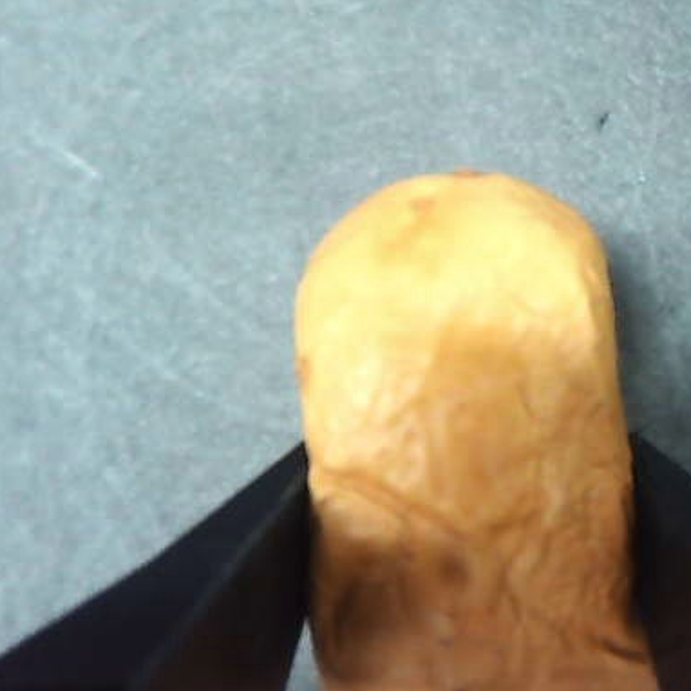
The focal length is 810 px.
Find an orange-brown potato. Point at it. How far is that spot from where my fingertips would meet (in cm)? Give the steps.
Where the fingertips would meet: pixel (475, 465), depth ≈ 12.3 cm
Orange-brown potato: pixel (465, 382), depth ≈ 9.6 cm
Forward = object depth - fingertip depth = 9.6 - 12.3 = -2.7 cm
Right of the fingertips ≈ -0.1 cm
Down from the fingertips ≈ -1.6 cm
Total distance = sqrt(forward^2 + right^2 + down^2) = sqrt((-2.7)^2 + (-0.1)^2 + (-1.6)^2) = 3.1 cm
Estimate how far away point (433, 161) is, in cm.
15.7
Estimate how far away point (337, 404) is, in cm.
9.9
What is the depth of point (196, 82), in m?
0.16
